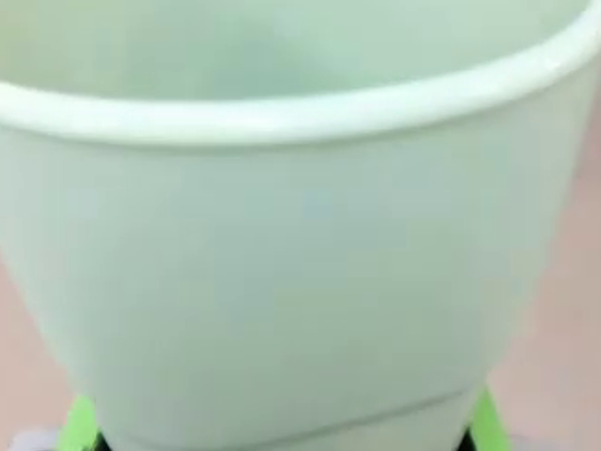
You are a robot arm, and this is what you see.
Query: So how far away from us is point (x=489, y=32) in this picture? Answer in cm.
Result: About 9.2 centimetres.
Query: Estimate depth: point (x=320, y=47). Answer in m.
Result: About 0.114 metres.
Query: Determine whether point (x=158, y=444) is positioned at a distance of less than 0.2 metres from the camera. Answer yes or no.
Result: Yes.
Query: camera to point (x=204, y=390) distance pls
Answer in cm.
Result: About 7.2 centimetres.
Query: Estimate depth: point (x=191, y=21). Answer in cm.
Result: About 11.1 centimetres.
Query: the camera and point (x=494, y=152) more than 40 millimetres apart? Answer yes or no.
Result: Yes.
